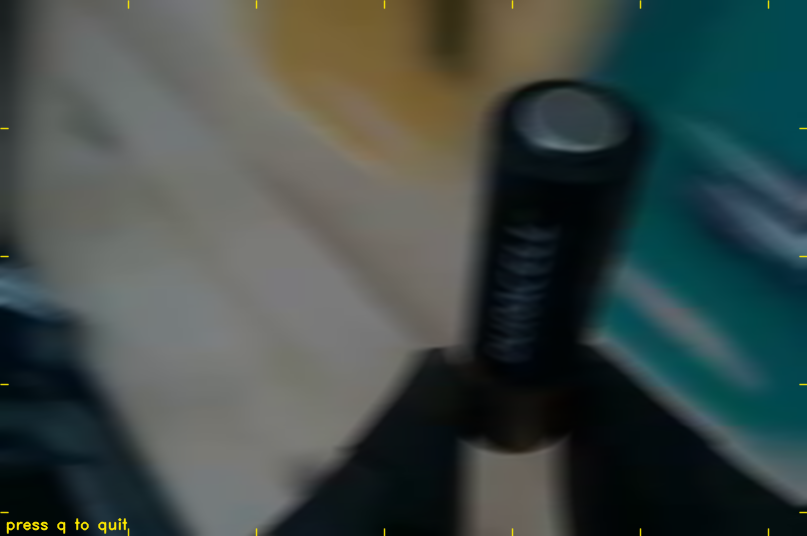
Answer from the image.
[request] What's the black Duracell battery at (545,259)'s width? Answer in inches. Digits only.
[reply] 0.5
